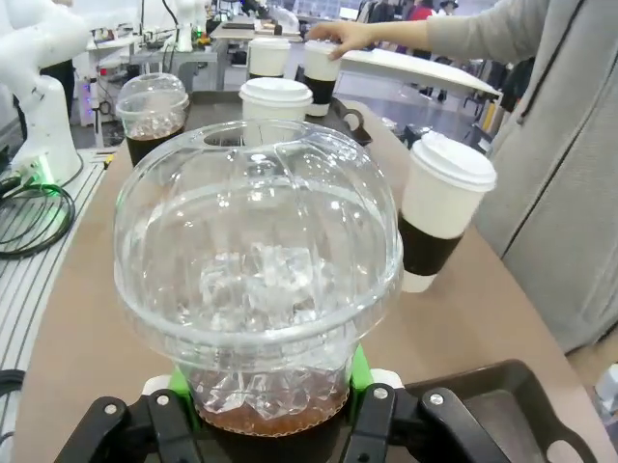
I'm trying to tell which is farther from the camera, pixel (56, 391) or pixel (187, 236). Pixel (56, 391) lies farther out.
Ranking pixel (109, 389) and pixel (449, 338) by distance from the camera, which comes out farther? The farther one is pixel (449, 338).
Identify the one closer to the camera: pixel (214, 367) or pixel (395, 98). pixel (214, 367)
